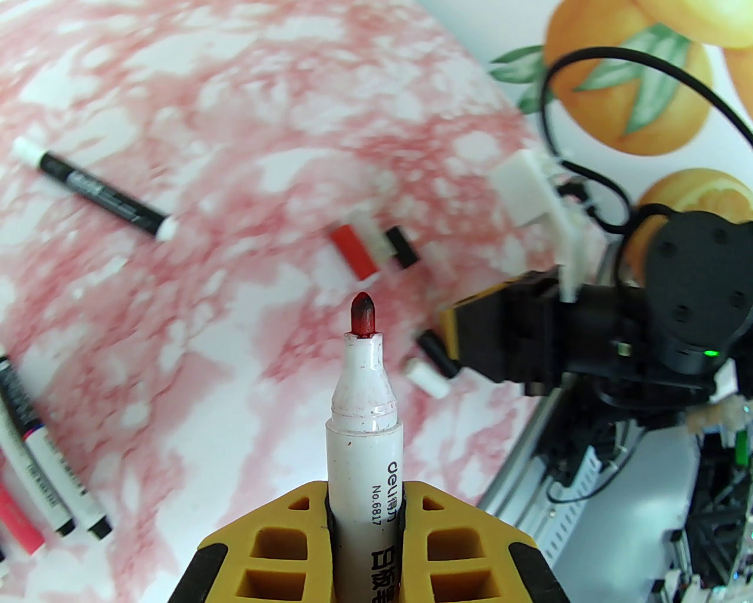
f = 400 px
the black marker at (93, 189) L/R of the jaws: left
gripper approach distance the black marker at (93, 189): 14.0 centimetres
